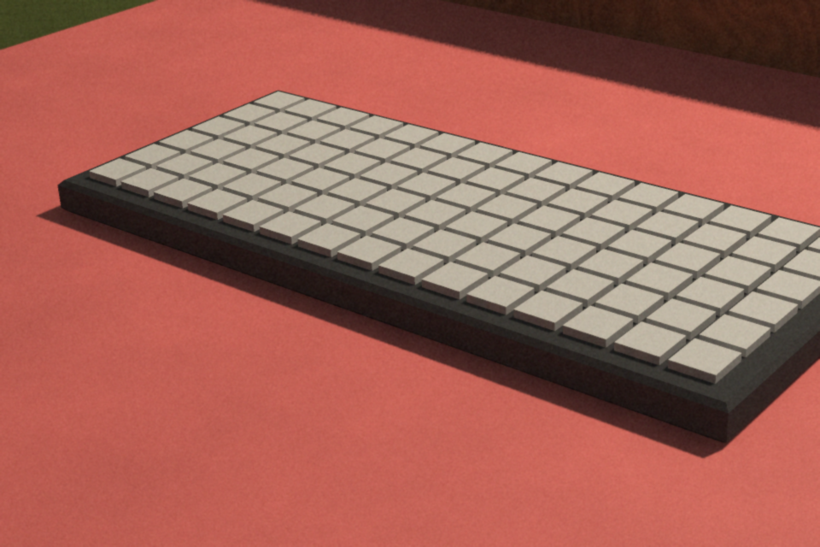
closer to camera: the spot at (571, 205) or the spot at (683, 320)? the spot at (683, 320)
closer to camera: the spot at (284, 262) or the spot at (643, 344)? the spot at (643, 344)
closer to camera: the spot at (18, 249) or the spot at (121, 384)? the spot at (121, 384)
